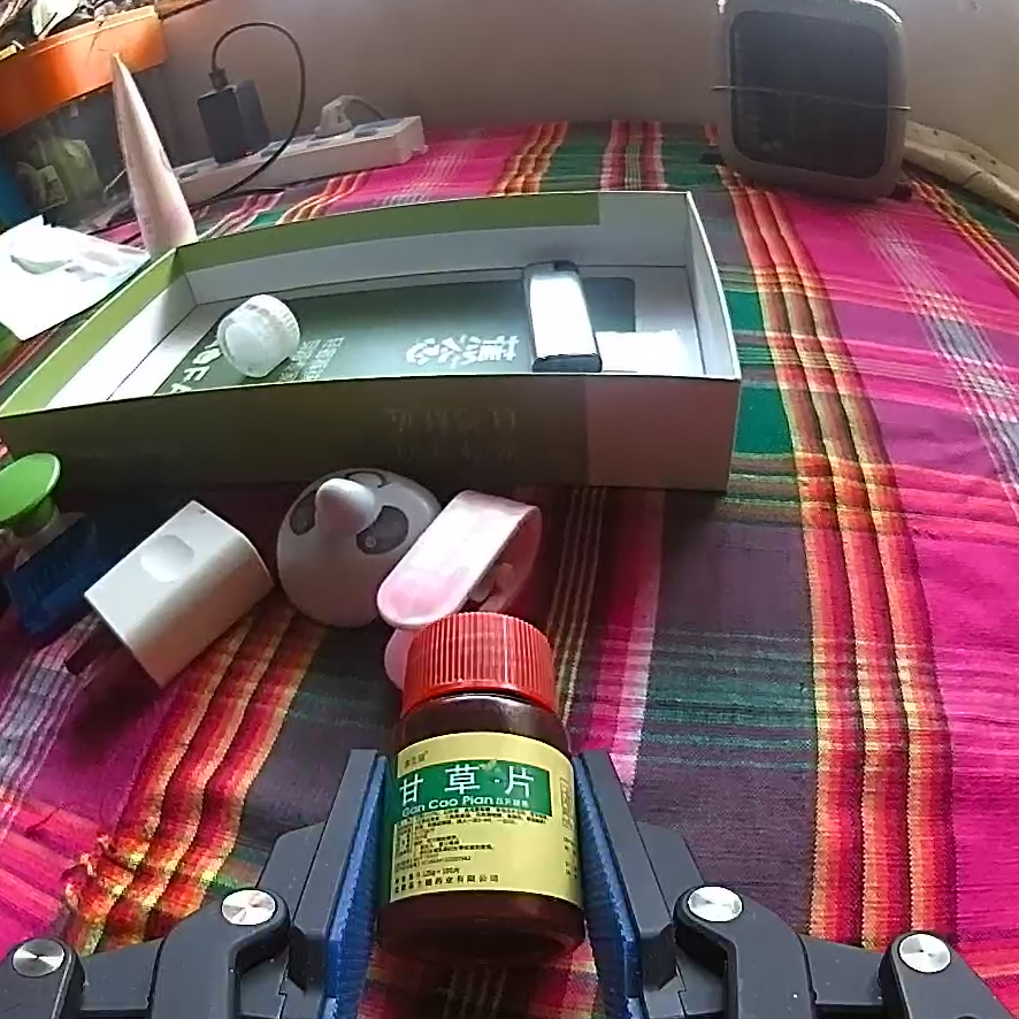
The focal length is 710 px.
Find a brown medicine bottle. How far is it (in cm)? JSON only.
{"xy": [479, 883], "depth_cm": 9.0}
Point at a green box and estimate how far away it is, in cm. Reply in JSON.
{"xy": [396, 380], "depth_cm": 16.9}
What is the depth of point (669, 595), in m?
0.160
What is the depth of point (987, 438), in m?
0.180
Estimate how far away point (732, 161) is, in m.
0.357
